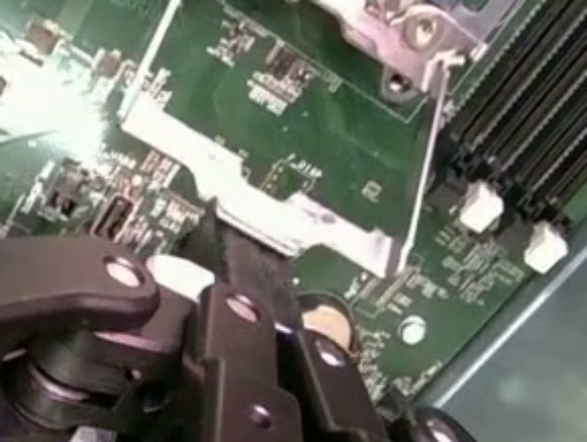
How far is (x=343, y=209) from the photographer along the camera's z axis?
0.213 metres

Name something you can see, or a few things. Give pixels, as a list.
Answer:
- wire lever (432,136)

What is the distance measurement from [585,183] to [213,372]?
143mm

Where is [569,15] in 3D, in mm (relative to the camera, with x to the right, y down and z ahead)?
(61, -45, 197)

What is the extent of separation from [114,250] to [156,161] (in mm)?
82

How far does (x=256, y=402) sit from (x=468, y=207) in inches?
4.39

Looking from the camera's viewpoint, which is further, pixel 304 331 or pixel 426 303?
pixel 426 303

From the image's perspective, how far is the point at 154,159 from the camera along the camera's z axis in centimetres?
20.2

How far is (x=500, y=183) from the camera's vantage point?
0.660ft

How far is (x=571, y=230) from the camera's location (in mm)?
223

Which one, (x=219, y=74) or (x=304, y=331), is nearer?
(x=304, y=331)

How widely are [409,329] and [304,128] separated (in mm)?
67

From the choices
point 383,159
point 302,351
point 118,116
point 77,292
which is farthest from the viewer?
point 383,159

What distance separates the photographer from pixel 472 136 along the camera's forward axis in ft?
0.673

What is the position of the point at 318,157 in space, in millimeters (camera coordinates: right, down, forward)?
(6, -15, 207)

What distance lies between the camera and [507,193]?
204 millimetres

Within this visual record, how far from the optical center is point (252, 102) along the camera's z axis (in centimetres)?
19.9

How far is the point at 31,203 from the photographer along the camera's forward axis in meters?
0.203
